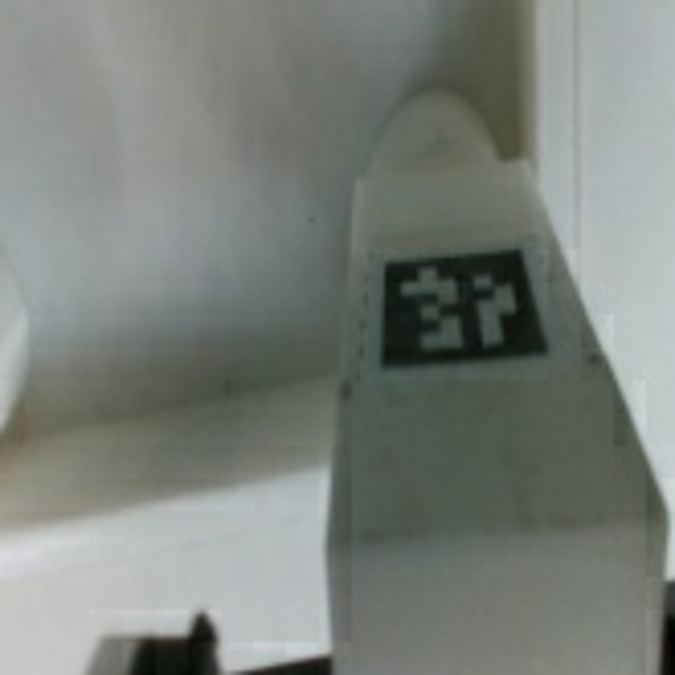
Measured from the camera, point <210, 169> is 6 inches away.
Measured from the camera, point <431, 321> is 3 inches away.
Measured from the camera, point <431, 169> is 5 inches away.
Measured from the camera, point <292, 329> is 6 inches away.
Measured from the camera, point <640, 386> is 5 inches away.
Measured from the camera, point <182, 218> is 6 inches away.
